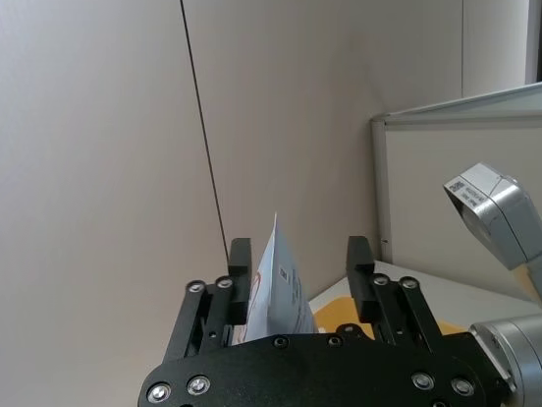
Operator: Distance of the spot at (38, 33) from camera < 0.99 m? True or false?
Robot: True.
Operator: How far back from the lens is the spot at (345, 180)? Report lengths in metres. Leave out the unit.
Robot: 0.917
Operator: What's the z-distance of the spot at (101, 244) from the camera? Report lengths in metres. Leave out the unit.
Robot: 0.530
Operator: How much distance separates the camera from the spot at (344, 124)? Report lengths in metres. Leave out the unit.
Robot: 0.874
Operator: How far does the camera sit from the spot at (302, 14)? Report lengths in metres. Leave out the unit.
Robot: 0.728
